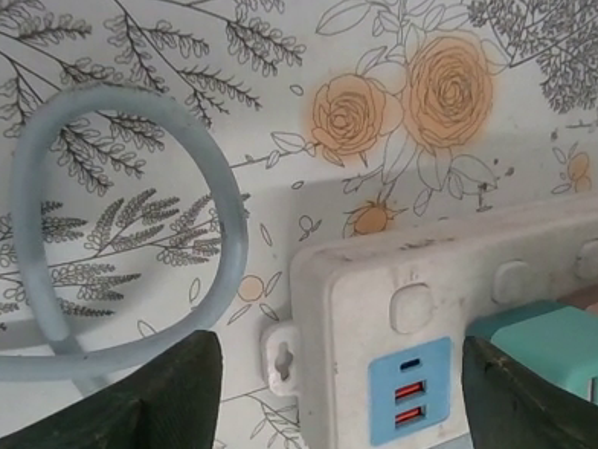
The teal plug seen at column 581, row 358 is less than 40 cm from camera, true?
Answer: Yes
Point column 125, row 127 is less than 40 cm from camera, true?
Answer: Yes
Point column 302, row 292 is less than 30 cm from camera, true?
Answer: Yes
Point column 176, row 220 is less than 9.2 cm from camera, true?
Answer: No
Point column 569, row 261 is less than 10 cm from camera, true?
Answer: No
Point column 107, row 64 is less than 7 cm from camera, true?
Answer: No
